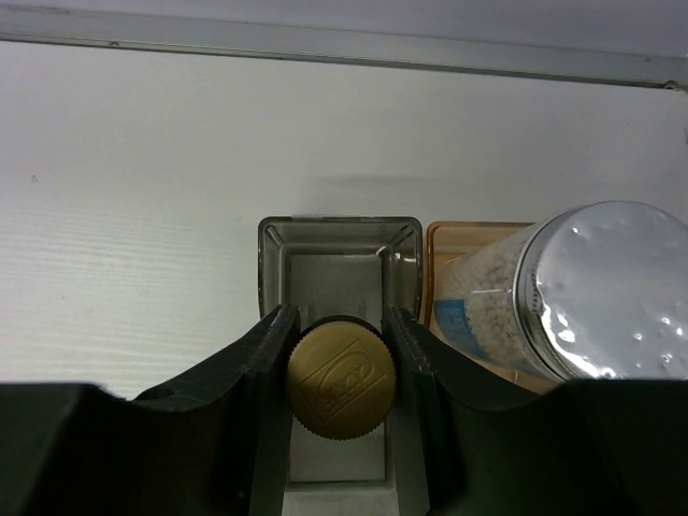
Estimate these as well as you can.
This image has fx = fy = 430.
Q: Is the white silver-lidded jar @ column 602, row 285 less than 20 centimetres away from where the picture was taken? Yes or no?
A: Yes.
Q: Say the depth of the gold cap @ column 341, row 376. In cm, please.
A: Approx. 9.9 centimetres.
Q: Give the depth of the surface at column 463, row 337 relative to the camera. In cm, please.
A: Approx. 18.6 centimetres.
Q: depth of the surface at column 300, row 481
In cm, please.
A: Approx. 25.2 centimetres.
